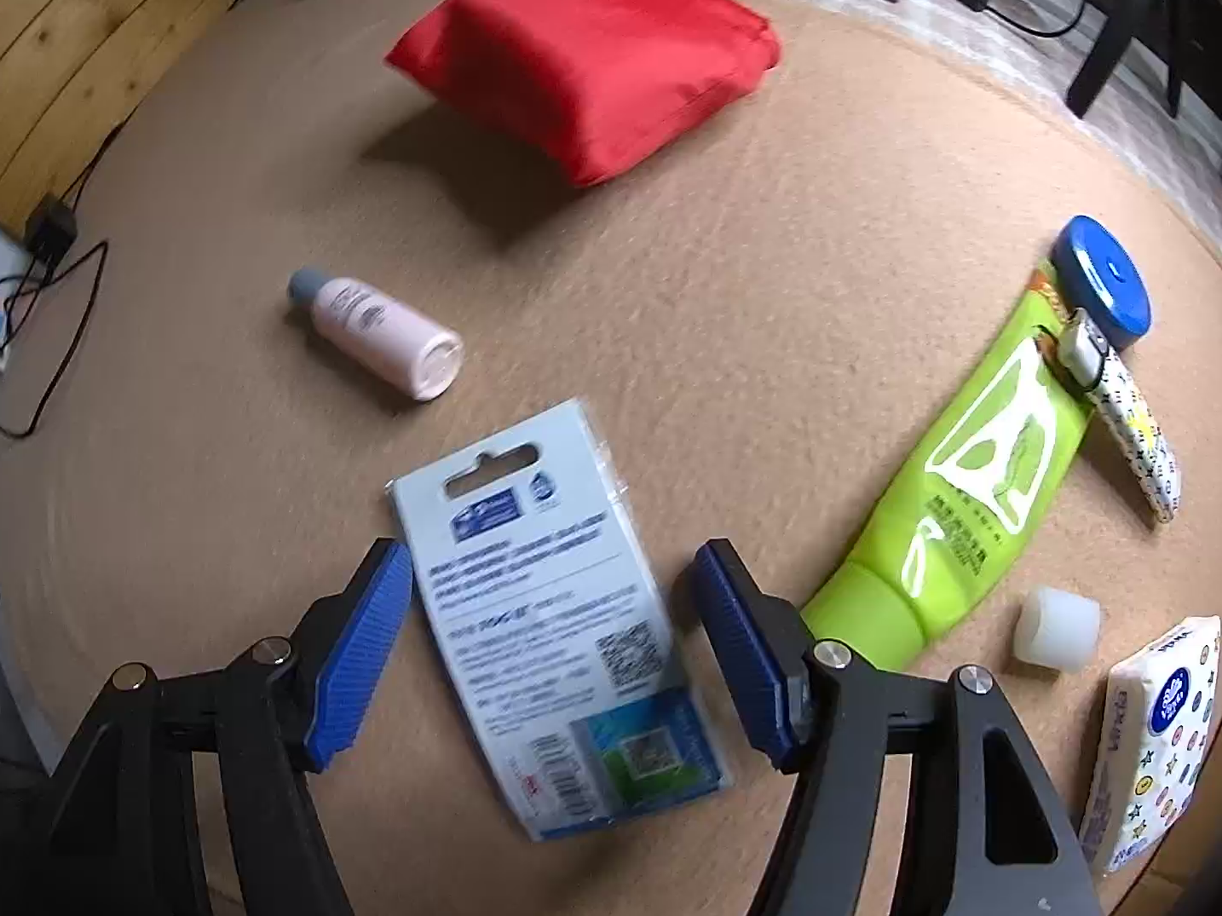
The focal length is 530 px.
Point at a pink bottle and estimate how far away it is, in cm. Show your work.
Position in the image: (377, 332)
Endpoints: (354, 362), (391, 296)
Apparent span = √((391 - 354)² + (362 - 296)²) = 76 px
Actual span ≈ 2.2 cm
Distance = focal length · actual span / apparent span = 530 · 2.2 / 76 = 15.3 cm
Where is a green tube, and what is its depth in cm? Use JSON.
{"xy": [974, 486], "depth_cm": 9.6}
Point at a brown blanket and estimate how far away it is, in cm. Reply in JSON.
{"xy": [718, 264], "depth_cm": 14.5}
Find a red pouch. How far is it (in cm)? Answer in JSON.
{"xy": [590, 60], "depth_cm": 12.5}
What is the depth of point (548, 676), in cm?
11.5
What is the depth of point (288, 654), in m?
0.072
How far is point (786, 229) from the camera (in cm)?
14.4
